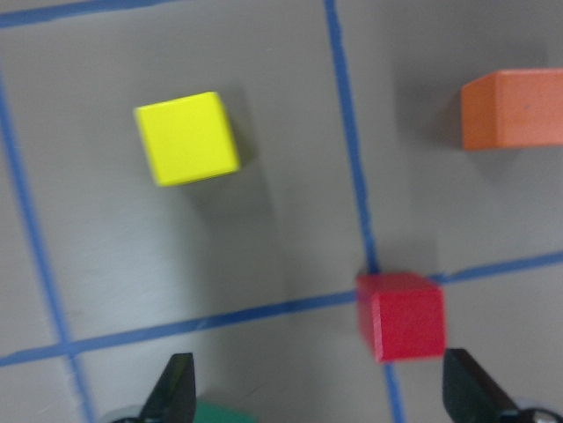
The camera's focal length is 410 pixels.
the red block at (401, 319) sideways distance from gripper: right by 5.9 cm
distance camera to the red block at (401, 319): 25.0 cm
